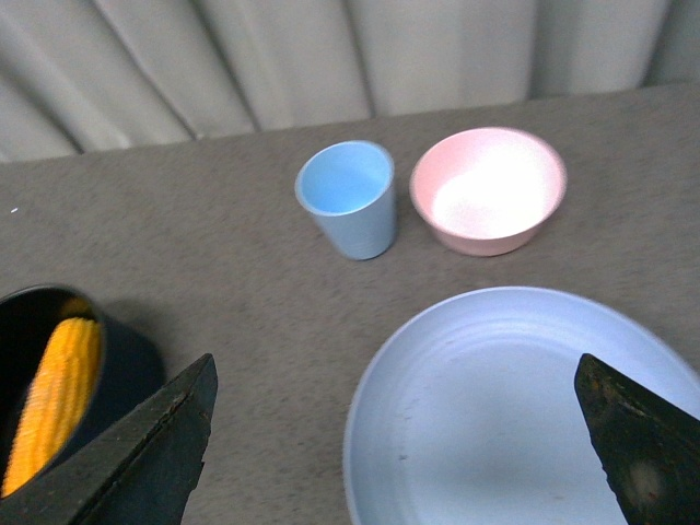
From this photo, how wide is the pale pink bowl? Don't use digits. Five inches.
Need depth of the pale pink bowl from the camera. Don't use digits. Sixteen inches.
